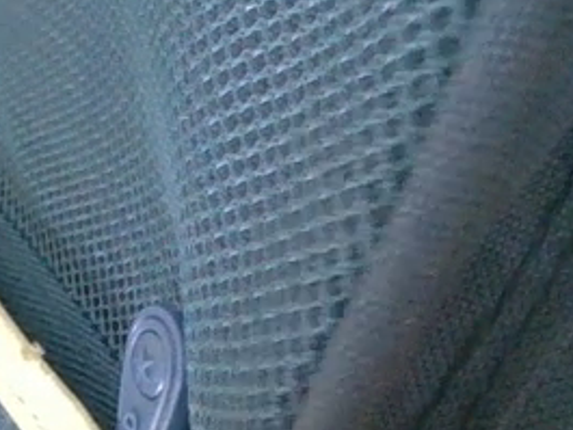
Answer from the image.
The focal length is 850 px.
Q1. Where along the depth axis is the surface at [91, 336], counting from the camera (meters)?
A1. 0.109 meters.

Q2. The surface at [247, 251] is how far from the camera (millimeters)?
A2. 73 millimeters.

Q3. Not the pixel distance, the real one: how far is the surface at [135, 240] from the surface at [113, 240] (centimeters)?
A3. 0.4 centimeters.

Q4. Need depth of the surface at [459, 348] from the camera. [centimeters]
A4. 8.6 centimeters.

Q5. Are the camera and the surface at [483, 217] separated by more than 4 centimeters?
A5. Yes.

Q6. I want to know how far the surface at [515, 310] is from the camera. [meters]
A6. 0.088 meters.

